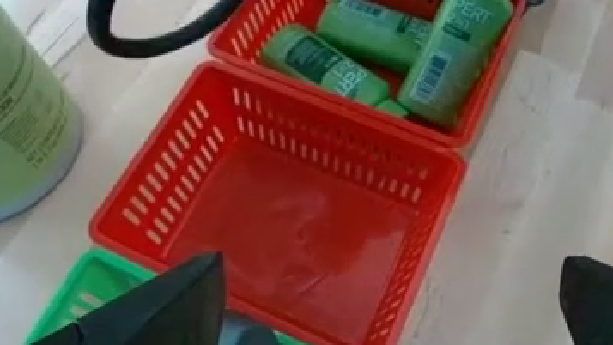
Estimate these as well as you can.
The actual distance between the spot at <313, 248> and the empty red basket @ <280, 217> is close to 1 in.
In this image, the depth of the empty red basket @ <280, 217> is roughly 13 in.
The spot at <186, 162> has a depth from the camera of 12 in.
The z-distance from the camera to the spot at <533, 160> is 13 in.
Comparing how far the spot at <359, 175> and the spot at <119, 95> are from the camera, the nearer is the spot at <359, 175>.
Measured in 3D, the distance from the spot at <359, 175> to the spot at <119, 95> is 7 in.
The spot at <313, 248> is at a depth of 12 in.
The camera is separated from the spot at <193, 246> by 12 in.
